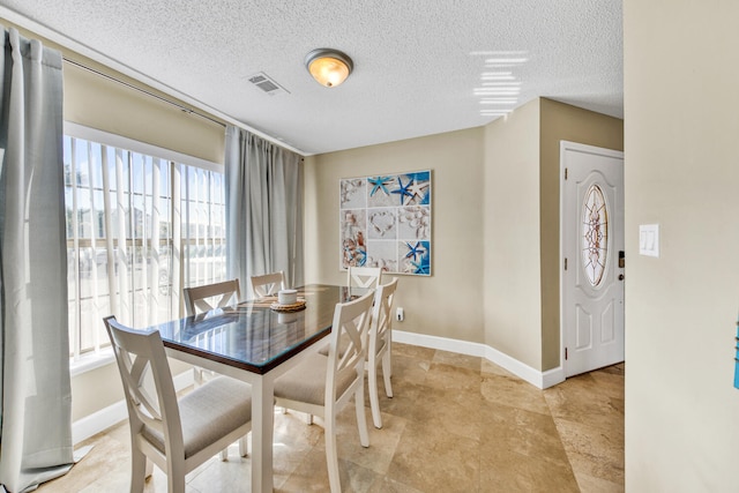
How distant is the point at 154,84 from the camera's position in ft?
6.43

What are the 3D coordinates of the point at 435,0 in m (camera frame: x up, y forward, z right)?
(1.19, 1.27, 0.32)

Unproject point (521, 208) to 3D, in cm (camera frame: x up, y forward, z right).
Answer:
(34, 233, 135)

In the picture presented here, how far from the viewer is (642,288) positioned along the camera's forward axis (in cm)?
95

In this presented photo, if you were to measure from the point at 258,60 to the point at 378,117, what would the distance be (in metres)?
1.14

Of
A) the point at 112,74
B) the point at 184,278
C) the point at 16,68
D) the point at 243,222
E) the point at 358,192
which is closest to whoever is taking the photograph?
the point at 16,68

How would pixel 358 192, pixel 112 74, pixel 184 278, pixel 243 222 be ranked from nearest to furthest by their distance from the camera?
pixel 112 74
pixel 184 278
pixel 243 222
pixel 358 192

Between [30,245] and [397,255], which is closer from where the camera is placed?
[30,245]

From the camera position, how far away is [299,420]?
1820 millimetres

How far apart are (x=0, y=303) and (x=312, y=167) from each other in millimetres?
2902

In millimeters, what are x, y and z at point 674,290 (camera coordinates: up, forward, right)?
(-137, 821, 957)

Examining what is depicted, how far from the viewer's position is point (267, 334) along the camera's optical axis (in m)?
1.32

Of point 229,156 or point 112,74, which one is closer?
point 112,74

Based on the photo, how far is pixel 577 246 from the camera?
7.57ft

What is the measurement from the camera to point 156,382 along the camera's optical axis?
2.87 ft

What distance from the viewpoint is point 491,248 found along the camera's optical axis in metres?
2.69

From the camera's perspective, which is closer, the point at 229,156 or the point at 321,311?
the point at 321,311

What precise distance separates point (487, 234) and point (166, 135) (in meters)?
3.04

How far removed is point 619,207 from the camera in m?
2.45

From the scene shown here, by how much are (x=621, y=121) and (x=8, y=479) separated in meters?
4.85

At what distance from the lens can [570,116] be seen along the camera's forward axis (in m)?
2.26

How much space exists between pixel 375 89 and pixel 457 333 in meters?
2.50

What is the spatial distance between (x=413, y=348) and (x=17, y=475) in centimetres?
280
